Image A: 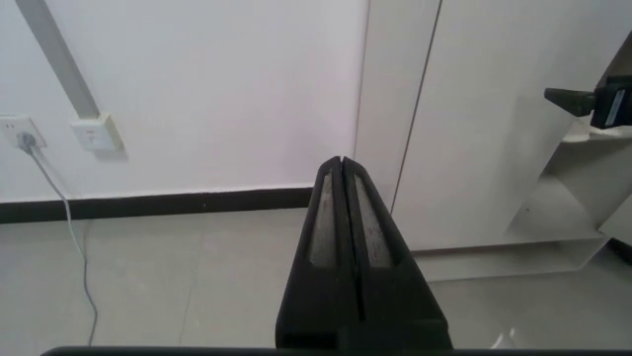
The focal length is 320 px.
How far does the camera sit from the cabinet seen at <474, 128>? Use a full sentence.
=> Measured from the camera, the cabinet seen at <474, 128> is 14.3 inches away.
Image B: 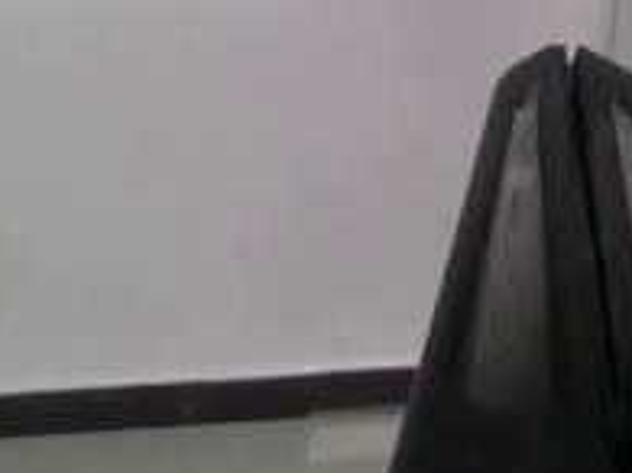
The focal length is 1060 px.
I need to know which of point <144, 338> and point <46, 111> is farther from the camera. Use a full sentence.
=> Of the pair point <144, 338> and point <46, 111>, the one farther out is point <144, 338>.
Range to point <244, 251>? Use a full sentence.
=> The camera sees point <244, 251> at a depth of 29.8 inches.
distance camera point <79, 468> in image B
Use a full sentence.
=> The camera's distance to point <79, 468> in image B comes out to 34.8 inches.
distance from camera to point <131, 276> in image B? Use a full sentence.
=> Point <131, 276> in image B sits 30.5 inches from the camera.
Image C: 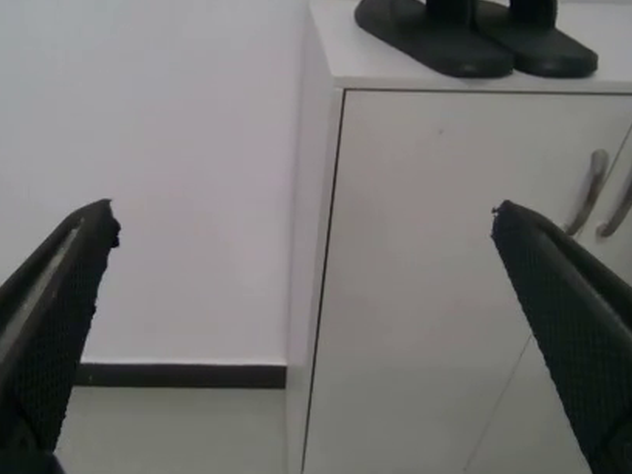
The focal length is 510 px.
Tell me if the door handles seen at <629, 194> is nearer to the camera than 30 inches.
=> Yes.
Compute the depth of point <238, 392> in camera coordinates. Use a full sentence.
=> Seen from the camera, point <238, 392> lies at a depth of 32.0 inches.
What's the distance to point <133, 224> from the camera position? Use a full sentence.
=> From the viewpoint of this photo, point <133, 224> is 24.5 inches away.
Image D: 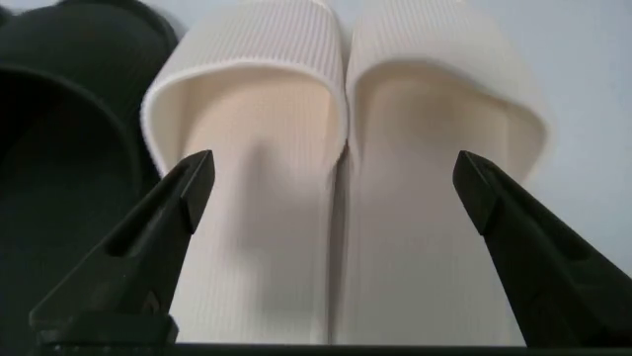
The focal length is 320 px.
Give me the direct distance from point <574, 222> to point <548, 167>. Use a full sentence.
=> Point <574, 222> and point <548, 167> sit about 1.4 inches from each other.
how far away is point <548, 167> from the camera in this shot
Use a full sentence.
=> Point <548, 167> lies at roughly 7.7 inches from the camera.
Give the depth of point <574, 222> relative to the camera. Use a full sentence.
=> Point <574, 222> sits 7.4 inches from the camera.
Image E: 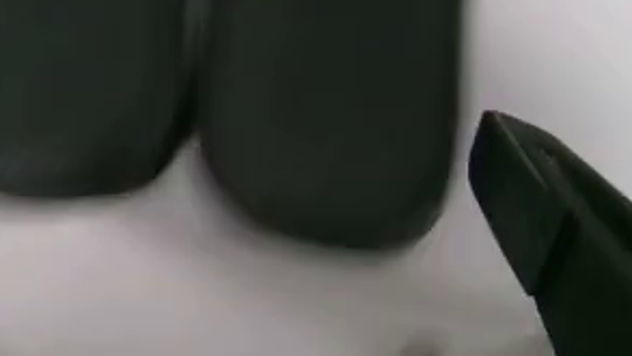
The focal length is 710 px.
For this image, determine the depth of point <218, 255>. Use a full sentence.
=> From the lens, point <218, 255> is about 7.3 inches away.
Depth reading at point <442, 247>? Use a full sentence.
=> Point <442, 247> sits 7.8 inches from the camera.
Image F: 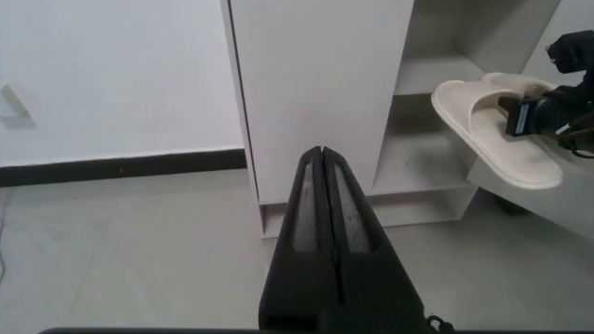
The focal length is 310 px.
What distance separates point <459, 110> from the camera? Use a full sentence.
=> Looking through the camera, point <459, 110> is about 13.2 inches away.
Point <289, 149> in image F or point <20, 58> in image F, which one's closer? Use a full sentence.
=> Of point <20, 58> in image F and point <289, 149> in image F, the lower depth value goes to point <289, 149> in image F.
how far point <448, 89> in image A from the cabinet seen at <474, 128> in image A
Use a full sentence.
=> distance from point <448, 89> in image A to the cabinet seen at <474, 128> in image A is roughly 2.7 inches
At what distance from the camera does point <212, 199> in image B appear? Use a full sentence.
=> In camera coordinates, point <212, 199> in image B has a depth of 28.4 inches.
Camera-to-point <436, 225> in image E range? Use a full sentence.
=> Point <436, 225> in image E appears at a camera distance of 7.9 inches.
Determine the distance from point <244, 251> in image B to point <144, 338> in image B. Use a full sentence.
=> The 3D distance between point <244, 251> in image B and point <144, 338> in image B comes to 4.8 inches.
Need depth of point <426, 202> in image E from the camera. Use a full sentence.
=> The image puts point <426, 202> in image E at a depth of 7.9 inches.
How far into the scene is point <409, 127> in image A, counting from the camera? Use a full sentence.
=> The depth of point <409, 127> in image A is 14.0 inches.
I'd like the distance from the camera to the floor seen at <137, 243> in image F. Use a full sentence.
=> Looking through the camera, the floor seen at <137, 243> in image F is about 23.2 inches away.
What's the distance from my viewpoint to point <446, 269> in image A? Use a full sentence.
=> The estimated depth of point <446, 269> in image A from the camera is 24.1 inches.
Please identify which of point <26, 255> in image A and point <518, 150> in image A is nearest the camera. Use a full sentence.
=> Out of point <26, 255> in image A and point <518, 150> in image A, closest to the camera is point <518, 150> in image A.
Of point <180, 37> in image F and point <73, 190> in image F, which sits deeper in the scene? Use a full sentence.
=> Of point <180, 37> in image F and point <73, 190> in image F, the camera is farther from point <73, 190> in image F.
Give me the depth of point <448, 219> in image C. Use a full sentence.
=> Point <448, 219> in image C has a depth from the camera of 15.5 inches.
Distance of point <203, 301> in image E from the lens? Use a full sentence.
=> The camera is separated from point <203, 301> in image E by 7.0 inches.
